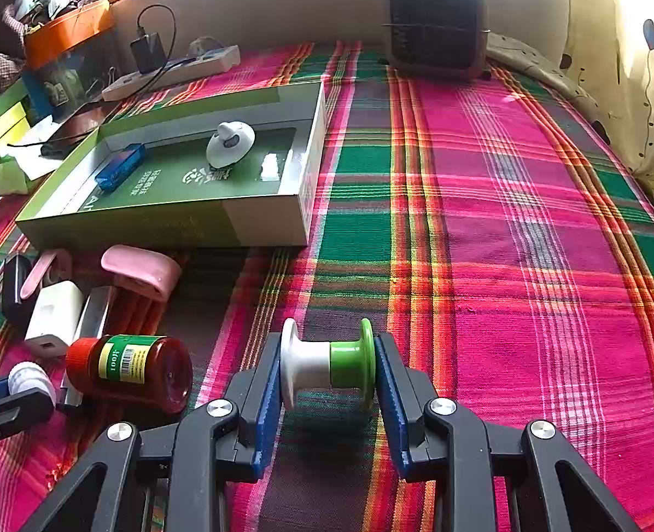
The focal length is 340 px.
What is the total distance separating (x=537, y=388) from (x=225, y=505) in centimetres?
12.4

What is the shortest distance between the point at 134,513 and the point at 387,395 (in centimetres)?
7.4

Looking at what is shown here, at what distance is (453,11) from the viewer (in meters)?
0.254

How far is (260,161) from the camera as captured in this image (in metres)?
0.233

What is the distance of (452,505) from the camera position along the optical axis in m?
0.048

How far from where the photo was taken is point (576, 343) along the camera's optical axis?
0.398 feet

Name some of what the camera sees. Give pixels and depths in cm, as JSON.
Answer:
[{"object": "power strip", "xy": [173, 70], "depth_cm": 41.5}, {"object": "small dark heater", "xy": [434, 22], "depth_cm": 27.2}]

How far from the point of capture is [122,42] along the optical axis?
0.529 m

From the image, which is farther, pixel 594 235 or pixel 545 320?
pixel 594 235

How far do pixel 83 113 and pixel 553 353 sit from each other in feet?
1.938

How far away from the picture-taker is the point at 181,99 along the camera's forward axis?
1.180 feet

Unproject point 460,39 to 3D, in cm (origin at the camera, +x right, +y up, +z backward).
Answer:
(14.1, 23.6, -27.3)

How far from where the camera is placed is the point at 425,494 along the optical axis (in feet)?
0.314

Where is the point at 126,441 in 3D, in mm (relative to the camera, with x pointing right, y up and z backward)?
(-47, -42, -61)

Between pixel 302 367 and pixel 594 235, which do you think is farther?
pixel 594 235

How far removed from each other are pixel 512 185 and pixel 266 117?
0.202m

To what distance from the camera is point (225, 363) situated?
0.456ft

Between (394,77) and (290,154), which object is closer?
(290,154)
